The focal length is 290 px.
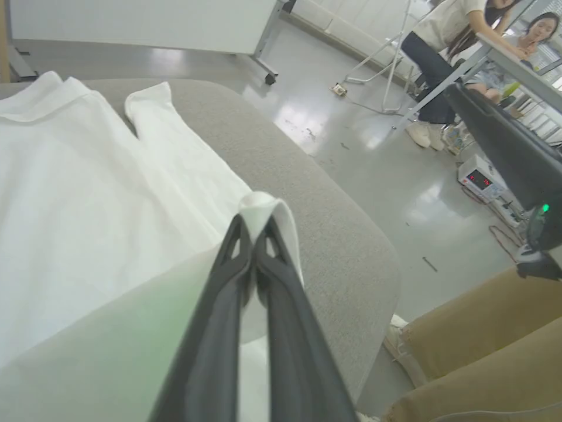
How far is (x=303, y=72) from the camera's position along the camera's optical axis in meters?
2.022

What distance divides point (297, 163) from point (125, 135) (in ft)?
0.856

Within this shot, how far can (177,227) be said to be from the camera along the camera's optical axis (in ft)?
0.824

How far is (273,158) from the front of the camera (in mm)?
429

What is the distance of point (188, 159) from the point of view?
318mm

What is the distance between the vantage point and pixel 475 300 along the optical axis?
79.4 cm

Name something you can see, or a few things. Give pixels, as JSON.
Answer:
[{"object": "desk", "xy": [542, 88]}]

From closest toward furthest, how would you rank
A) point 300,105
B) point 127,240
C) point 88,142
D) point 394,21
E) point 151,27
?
1. point 127,240
2. point 88,142
3. point 151,27
4. point 300,105
5. point 394,21

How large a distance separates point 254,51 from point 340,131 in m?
0.648

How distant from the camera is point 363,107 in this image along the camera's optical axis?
88.60 inches

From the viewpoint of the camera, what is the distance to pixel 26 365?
141mm

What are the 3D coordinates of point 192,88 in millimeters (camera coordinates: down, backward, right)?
(-193, -436, -139)

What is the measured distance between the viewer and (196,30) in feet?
3.630

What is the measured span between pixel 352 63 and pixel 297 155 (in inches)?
117.30

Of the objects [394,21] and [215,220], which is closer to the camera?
[215,220]

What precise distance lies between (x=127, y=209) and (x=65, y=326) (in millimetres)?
102

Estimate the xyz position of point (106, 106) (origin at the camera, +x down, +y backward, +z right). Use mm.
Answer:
(-116, -294, -194)
